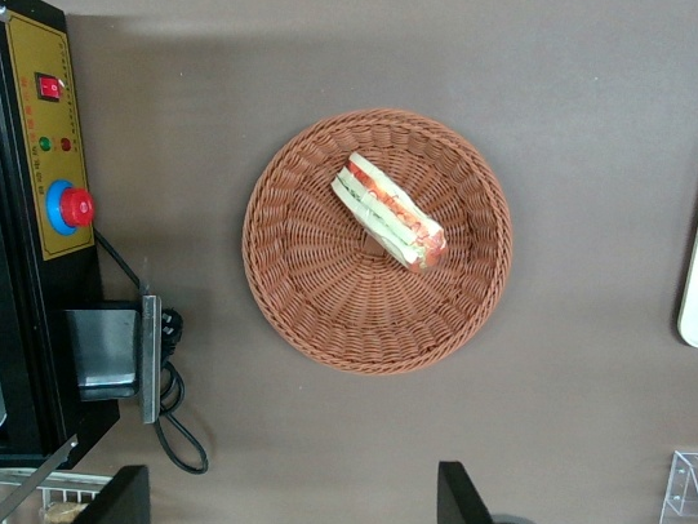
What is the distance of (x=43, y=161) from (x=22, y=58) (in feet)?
0.304

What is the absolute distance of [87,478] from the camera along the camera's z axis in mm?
672

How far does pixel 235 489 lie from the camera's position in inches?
26.49

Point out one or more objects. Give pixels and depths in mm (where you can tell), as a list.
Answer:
- sandwich [388,212]: 507 mm
- basket [298,280]: 593 mm
- looped cable [174,425]

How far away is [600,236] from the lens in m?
0.588

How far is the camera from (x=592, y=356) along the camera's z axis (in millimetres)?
616

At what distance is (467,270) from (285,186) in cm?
23.1

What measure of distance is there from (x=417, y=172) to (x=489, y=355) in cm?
24.6

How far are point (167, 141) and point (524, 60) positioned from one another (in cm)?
41.8

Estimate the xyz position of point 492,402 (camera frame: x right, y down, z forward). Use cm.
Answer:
(18.4, 18.0, 63.3)

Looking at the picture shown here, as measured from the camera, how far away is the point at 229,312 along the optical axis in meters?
0.626

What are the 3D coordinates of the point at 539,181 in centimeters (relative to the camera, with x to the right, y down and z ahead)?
(22.3, -9.4, 57.9)

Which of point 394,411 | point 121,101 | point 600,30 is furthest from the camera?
point 394,411

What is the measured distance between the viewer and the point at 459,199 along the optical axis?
0.572 meters

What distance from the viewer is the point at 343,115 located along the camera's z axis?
20.79 inches

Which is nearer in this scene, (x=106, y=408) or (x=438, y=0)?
(x=438, y=0)

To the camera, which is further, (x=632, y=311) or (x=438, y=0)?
(x=632, y=311)

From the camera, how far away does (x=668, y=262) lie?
0.590 metres
